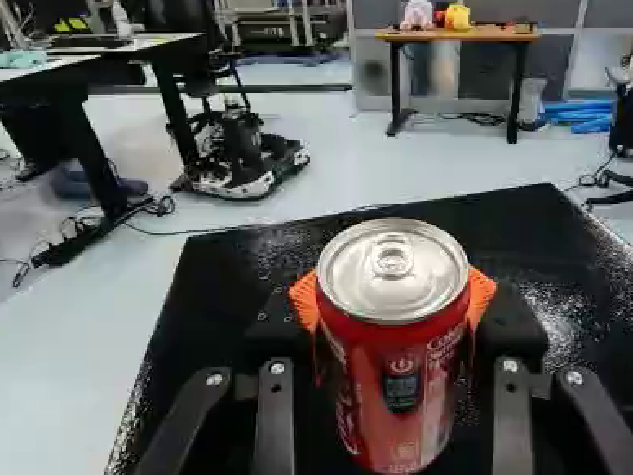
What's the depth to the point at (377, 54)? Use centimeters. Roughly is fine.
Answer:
Looks like 302 centimeters.
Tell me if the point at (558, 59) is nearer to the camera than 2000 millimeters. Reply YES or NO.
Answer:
NO
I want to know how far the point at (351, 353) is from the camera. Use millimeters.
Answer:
It's about 142 millimeters away.
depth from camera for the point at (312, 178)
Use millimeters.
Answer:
Around 2364 millimeters.
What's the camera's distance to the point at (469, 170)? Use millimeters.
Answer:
Roughly 2224 millimeters from the viewpoint.
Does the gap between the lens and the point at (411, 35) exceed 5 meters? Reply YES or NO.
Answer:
NO
